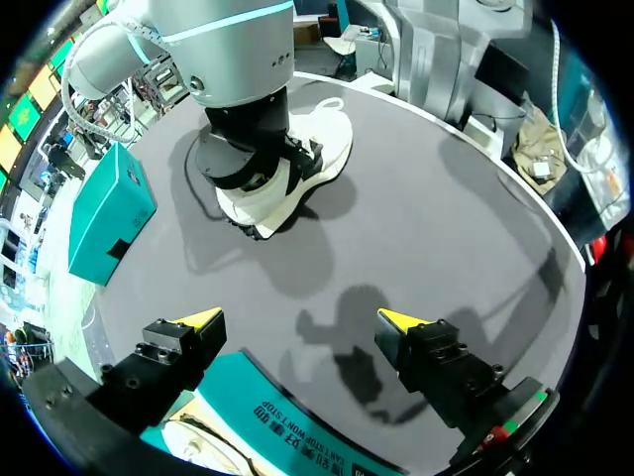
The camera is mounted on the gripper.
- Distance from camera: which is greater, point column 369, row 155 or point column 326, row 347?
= point column 369, row 155
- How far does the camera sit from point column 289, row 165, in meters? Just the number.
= 0.277
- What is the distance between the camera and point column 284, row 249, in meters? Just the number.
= 0.324
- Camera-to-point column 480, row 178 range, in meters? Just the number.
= 0.314
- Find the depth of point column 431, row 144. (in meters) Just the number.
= 0.364
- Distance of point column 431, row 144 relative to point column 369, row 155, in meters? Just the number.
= 0.151
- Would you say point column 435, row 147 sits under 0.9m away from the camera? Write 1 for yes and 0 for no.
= 1
